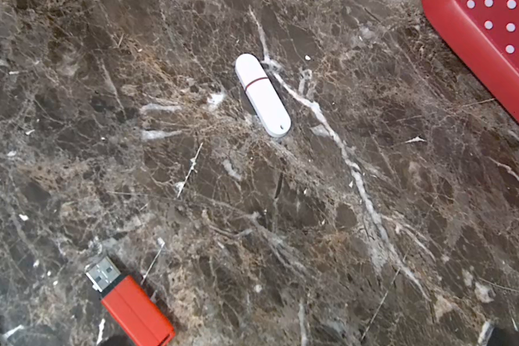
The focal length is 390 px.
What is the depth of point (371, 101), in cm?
30.1
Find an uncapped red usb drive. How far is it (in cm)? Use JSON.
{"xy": [134, 309], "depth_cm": 20.1}
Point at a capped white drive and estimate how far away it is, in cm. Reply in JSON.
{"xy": [262, 95], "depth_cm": 26.4}
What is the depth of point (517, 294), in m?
0.282
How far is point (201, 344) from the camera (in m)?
0.211
